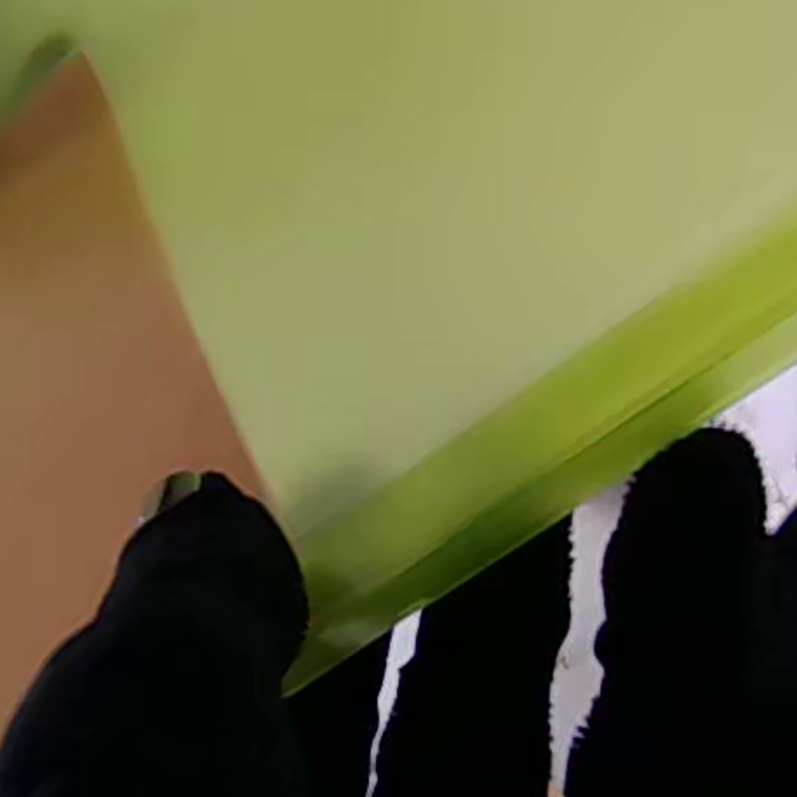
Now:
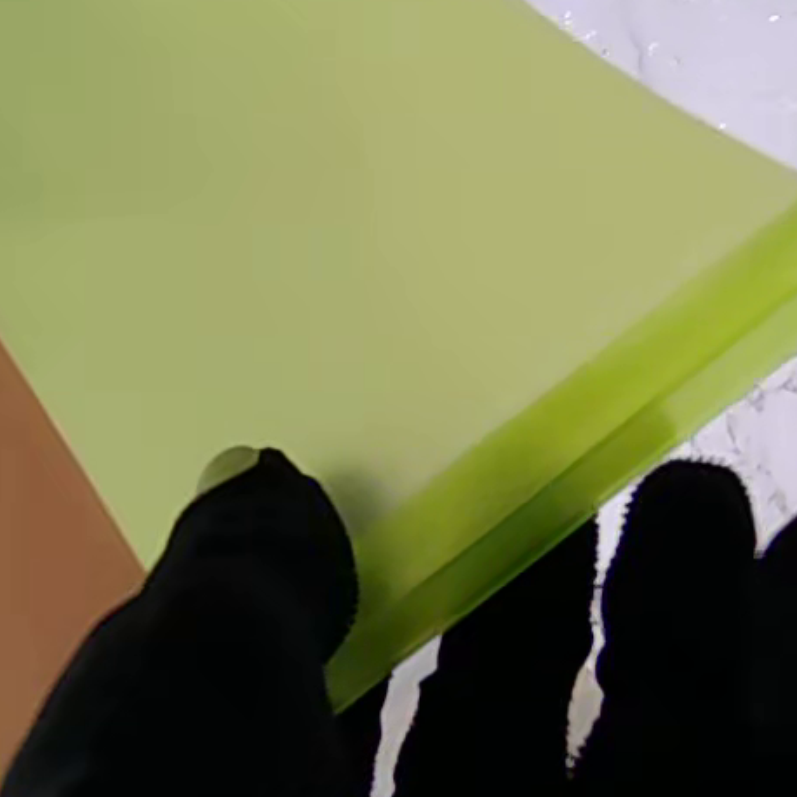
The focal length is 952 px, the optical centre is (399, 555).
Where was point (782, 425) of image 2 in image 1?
out of view
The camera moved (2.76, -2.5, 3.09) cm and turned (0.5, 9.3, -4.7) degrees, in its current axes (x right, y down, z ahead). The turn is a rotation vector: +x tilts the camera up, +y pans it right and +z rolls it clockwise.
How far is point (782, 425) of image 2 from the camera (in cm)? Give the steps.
In image 1: out of view, so can't triangulate
Depth by eye ≈ 27.9 cm
